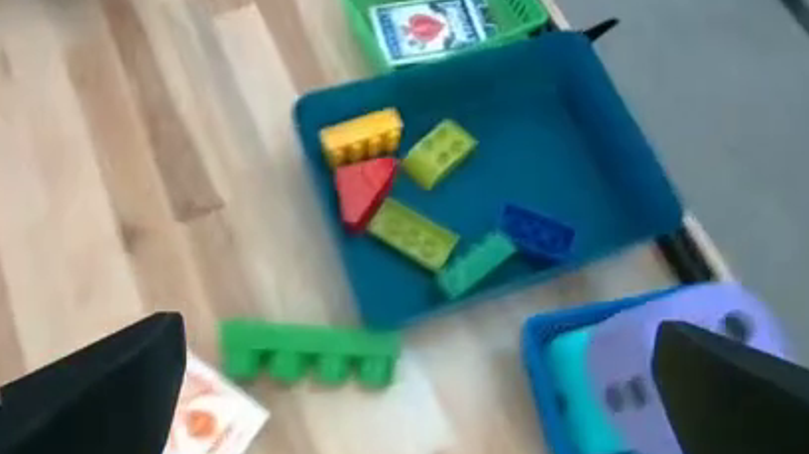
Which direction, left or right, do you sweep the green brick located at (308,353) to get it farther from the gripper, as the camera sees it? Answer: left
To drag a selection box from the center of the card located at (209,425) to the center of the green brick located at (308,353) in top-origin pixel coordinates, would the y displacement be negative or positive? Answer: negative
